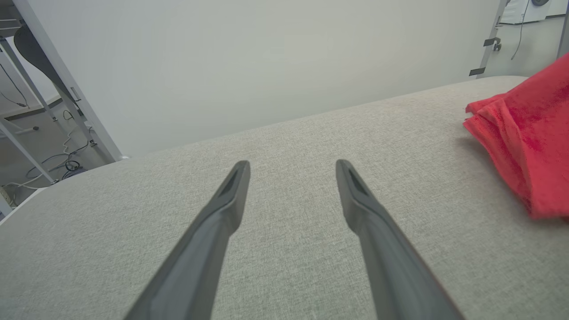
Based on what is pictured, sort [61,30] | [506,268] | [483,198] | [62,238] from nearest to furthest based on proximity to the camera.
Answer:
[506,268] → [483,198] → [62,238] → [61,30]

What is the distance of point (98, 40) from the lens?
1.541ft

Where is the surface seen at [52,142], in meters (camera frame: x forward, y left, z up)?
(1.520, 1.713, 0.066)

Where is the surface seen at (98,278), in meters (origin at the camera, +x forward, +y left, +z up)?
(0.189, 0.170, -0.116)

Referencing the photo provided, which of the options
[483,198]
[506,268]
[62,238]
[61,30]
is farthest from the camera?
[61,30]

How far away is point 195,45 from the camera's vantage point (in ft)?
1.684

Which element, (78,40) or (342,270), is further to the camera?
(78,40)

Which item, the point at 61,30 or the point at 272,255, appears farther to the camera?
the point at 61,30

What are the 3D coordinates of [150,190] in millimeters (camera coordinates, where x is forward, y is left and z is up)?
(280, 174, -51)

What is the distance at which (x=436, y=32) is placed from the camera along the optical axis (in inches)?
24.08

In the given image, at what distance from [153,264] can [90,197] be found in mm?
187

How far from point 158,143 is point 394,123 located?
24.37 inches

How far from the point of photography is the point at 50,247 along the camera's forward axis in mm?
228

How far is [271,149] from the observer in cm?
32.2

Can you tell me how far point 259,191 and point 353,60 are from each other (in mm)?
521

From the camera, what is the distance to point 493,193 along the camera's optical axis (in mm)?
204

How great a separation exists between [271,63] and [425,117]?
38.8 centimetres

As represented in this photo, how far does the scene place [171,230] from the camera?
0.222 metres

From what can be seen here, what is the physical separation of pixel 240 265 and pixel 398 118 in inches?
12.39

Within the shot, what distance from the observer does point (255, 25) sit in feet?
1.687

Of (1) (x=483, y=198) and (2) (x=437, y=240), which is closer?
(2) (x=437, y=240)

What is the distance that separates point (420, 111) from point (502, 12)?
615mm

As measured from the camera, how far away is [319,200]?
0.740ft
